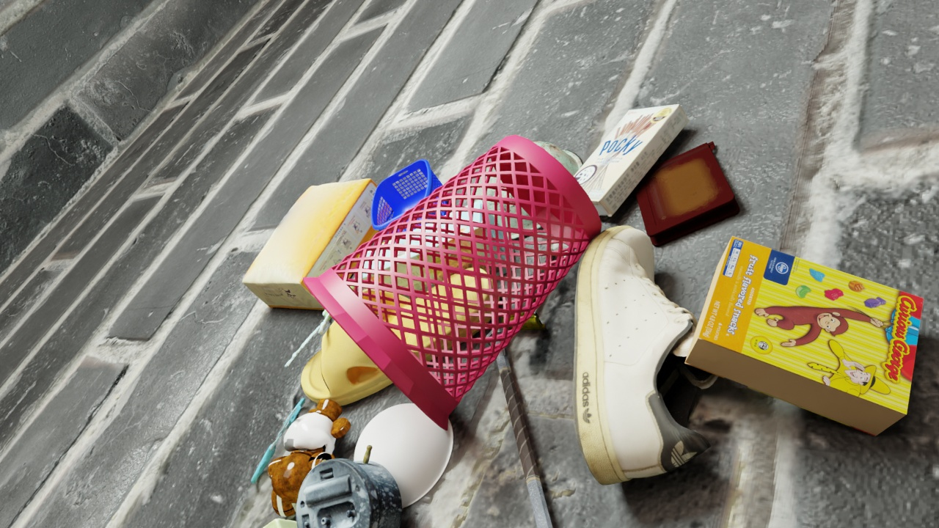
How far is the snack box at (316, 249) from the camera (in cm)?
97.4
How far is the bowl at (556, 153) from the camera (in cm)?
82.3
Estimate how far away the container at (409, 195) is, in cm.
90.8
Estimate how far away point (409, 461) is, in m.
0.621
